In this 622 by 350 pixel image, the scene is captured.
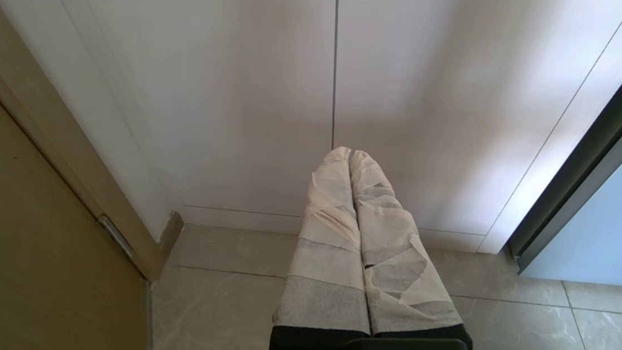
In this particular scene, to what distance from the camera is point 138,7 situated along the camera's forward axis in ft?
2.157

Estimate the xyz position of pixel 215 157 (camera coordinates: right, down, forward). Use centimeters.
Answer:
(-24.7, -4.5, 94.5)

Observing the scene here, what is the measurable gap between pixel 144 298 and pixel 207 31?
0.717 meters

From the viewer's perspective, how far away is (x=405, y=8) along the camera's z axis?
609mm

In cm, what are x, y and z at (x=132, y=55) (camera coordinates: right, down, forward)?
(-35.4, -23.5, 73.6)

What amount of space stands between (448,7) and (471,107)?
8.66 inches

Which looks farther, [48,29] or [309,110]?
[309,110]

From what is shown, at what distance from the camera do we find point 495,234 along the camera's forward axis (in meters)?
1.055

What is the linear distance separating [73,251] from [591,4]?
969 millimetres

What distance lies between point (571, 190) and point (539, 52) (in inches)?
15.19

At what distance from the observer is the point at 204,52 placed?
2.353ft

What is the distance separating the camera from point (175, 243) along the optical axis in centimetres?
115.1

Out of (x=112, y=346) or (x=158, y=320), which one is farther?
(x=158, y=320)

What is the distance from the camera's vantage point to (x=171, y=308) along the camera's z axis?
3.342 ft

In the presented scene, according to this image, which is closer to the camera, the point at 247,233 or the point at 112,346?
the point at 112,346

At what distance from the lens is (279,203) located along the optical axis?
106.8 cm

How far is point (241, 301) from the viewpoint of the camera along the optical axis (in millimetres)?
1037

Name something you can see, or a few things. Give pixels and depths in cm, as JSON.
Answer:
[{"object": "cabinet doors", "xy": [327, 60], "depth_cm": 70.3}]
